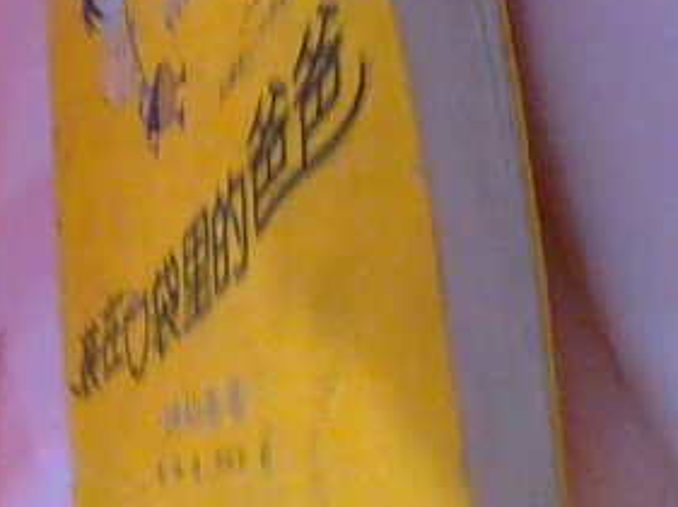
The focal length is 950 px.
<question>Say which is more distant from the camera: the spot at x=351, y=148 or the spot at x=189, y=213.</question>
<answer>The spot at x=189, y=213</answer>
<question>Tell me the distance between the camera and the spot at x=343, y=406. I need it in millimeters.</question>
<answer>99 mm</answer>
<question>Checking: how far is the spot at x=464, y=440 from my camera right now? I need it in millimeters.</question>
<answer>85 mm</answer>
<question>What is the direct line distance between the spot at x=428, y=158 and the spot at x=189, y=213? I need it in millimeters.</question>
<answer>50 mm</answer>
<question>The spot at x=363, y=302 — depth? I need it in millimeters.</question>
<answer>97 mm</answer>
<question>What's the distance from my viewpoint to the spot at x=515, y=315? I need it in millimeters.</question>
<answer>91 mm</answer>
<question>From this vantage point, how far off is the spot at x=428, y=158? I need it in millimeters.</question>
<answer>90 mm</answer>
